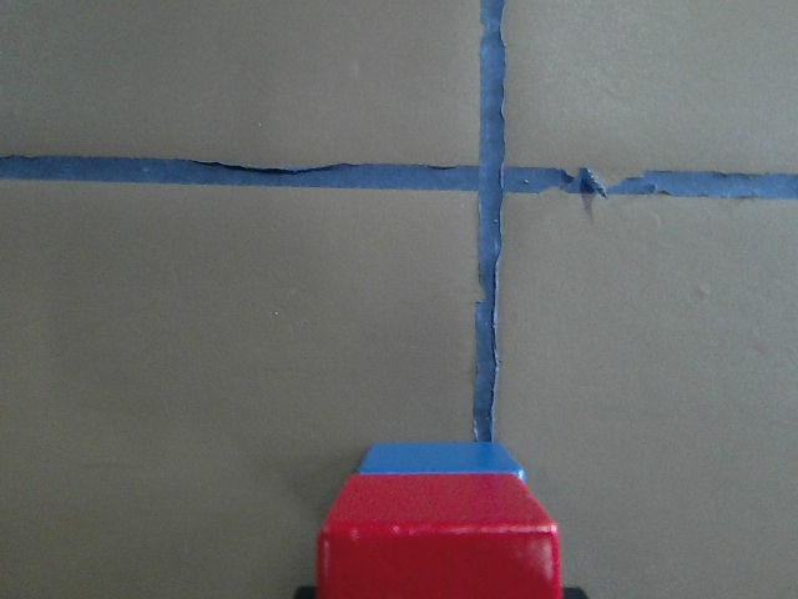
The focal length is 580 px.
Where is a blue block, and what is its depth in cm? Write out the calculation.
Location: (387, 458)
Edge pixels: (367, 455), (517, 461)
Span in pixels = sqrt((517 - 367)^2 + (461 - 455)^2) = 150 px
Real span ≈ 4.9 cm
Distance = focal length * real span / span in pixels = 580 * 4.9 / 150 = 18.9 cm
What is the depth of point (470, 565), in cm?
12.5
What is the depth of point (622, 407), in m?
0.22
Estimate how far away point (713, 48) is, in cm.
22.5
